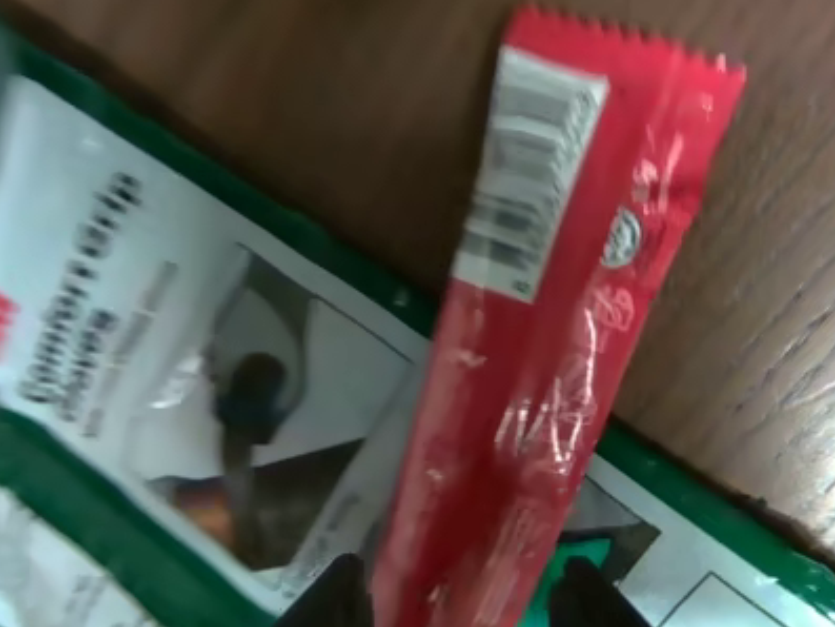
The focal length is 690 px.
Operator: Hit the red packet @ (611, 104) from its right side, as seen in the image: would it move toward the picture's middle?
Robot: Yes.
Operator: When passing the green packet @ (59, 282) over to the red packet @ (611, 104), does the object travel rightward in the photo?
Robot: Yes.
